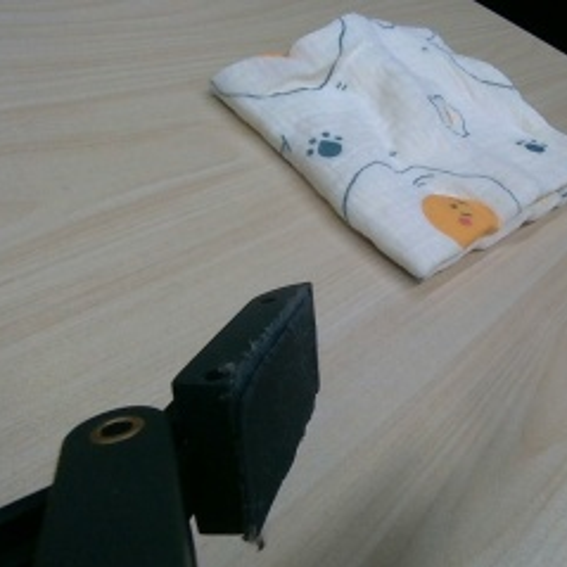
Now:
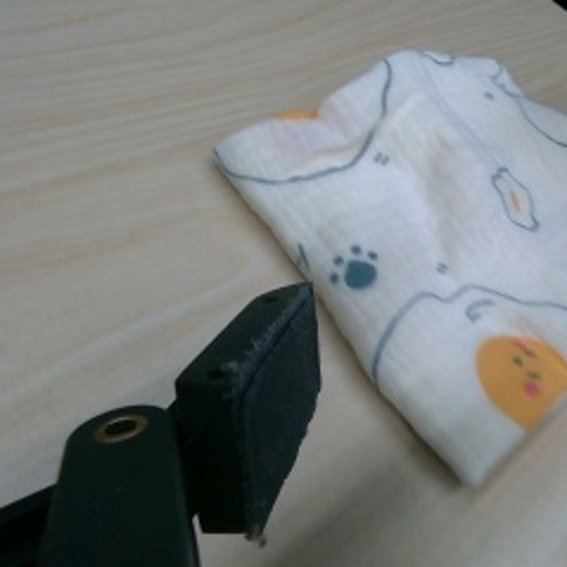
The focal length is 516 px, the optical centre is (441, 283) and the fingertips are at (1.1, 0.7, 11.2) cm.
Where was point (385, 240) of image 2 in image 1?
[347, 130]
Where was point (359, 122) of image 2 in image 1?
[322, 57]
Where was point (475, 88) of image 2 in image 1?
[413, 44]
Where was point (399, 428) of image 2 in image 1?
[364, 247]
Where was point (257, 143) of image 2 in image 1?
[244, 71]
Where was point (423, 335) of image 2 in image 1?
[380, 184]
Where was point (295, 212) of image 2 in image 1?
[277, 114]
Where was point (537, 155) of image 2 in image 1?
[466, 90]
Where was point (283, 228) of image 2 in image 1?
[269, 126]
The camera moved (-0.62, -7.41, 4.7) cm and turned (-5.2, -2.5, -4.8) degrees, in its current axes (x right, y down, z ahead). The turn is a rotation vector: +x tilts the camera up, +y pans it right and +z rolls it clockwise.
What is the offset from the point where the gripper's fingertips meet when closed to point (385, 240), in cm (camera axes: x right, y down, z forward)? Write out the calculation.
Match in image 1: (347, 130)
Lens distortion: small
With the camera's turn undone = (347, 130) rotated by (5.2, 2.5, 4.8) degrees = (383, 72)
Disparity in y = 72 − 240 = -168 px
Pixels from centre = 72 − 283 = -211 px
Depth = (focal length × move down − pixels from centre × move ahead) ÷ disparity = (516 × (-7.41) − (-211) × 4.7) ÷ (-168) = (-3823.56 − (-991.7)) ÷ (-168) = -2831.86 ÷ (-168) = 16.9 cm
Right of the camera = (x − centre x) × depth ÷ focal length = (385 − 441) × 16.9 ÷ 516 = -1.8 cm
Down from the camera = (y − centre y) × depth ÷ focal length = (240 − 283) × 16.9 ÷ 516 = -1.4 cm
Offset = (right, down, depth) − fingertips = (-1.8, -1.4, 16.9) − (1.1, 0.7, 11.2) = (-2.9, -2.1, 5.7) cm
If I closed now, would that point be between the fingertips? no
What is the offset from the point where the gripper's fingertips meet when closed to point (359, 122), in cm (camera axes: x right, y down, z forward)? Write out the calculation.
Match in image 1: (322, 57)
Lens distortion: small
With the camera's turn undone = (322, 57) rotated by (5.2, 2.5, 4.8) degrees = (363, -8)
Disparity in y = -8 − 122 = -130 px
Pixels from centre = -8 − 283 = -291 px
Depth = (focal length × move down − pixels from centre × move ahead) ÷ disparity = (516 × (-7.41) − (-291) × 4.7) ÷ (-130) = (-3823.56 − (-1367.7)) ÷ (-130) = -2455.86 ÷ (-130) = 18.9 cm
Right of the camera = (x − centre x) × depth ÷ focal length = (359 − 441) × 18.9 ÷ 516 = -3.0 cm
Down from the camera = (y − centre y) × depth ÷ focal length = (122 − 283) × 18.9 ÷ 516 = -5.9 cm
Offset = (right, down, depth) − fingertips = (-3.0, -5.9, 18.9) − (1.1, 0.7, 11.2) = (-4.1, -6.6, 7.7) cm
If I closed now, would that point be between the fingertips? no
